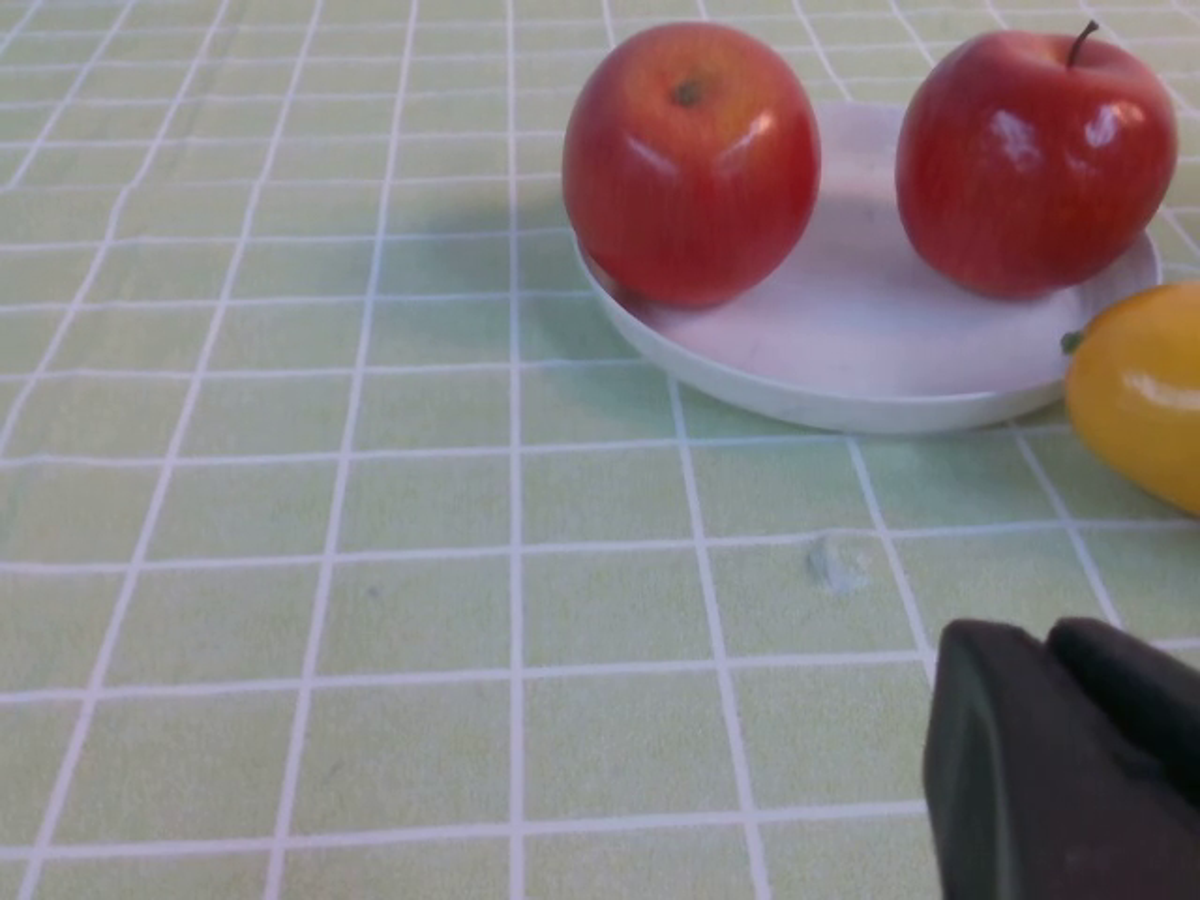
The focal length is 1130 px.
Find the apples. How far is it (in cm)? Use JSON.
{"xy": [692, 164], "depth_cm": 31.6}
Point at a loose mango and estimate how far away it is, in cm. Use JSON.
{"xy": [1142, 394], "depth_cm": 28.3}
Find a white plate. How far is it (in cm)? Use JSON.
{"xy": [863, 345], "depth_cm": 35.4}
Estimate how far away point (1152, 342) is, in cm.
28.3
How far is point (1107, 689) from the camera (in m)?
0.095
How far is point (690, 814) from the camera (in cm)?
23.6
